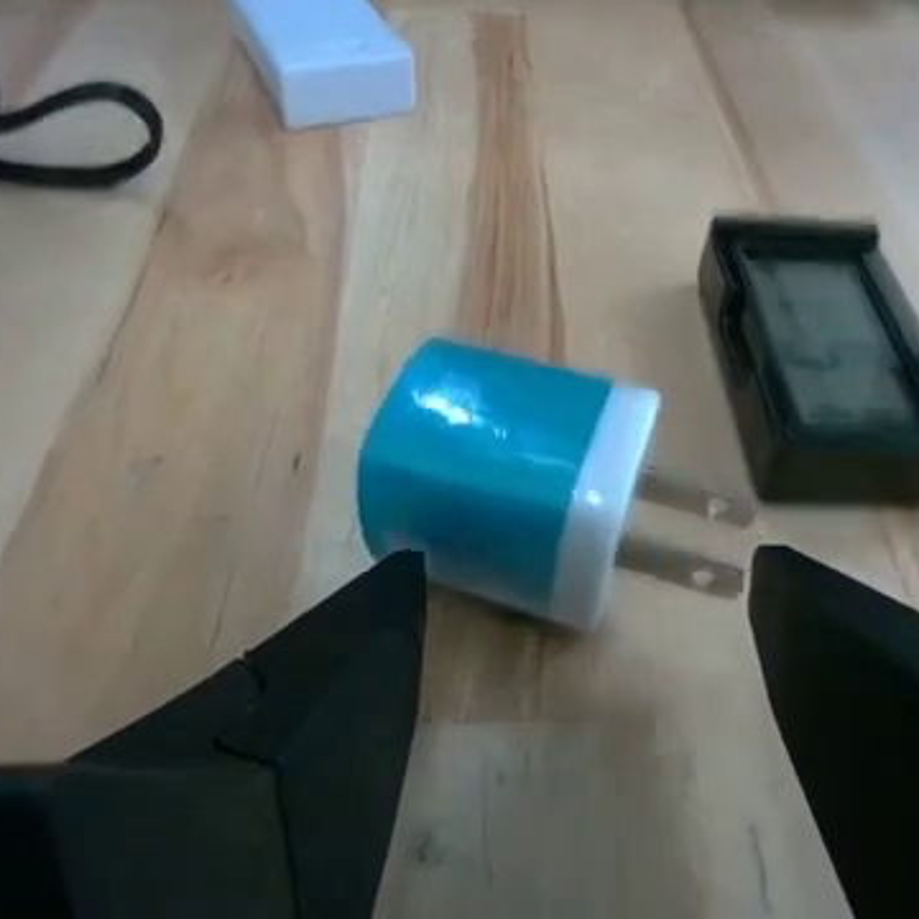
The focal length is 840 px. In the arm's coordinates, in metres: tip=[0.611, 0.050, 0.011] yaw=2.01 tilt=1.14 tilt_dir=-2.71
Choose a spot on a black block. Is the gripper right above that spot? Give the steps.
Black block: pixel (841, 361)
Spot straight below the gripper: (613, 595)
Error right in the image ≈ 0.043 m
Error up in the image ≈ 0.048 m
Image right, in the arm's axes = (cos(yaw), sin(yaw)) = (cos(2.01), sin(2.01)) = (-0.425, 0.905)
Image up, in the arm's axes = (-sin(yaw), cos(yaw)) = (-0.905, -0.425)
Move = error right · image right + error up · image up = 0.043 · (-0.425, 0.905) + 0.048 · (-0.905, -0.425) = (-0.062, 0.019) m
Target = tip + move = (0.611, 0.050) + (-0.062, 0.019) = (0.549, 0.069) m
Distance to move = √((-0.062)² + 0.019²) = 0.065 m
Lined up (within 0.02 m)? 0.065 ≥ 0.02, so no
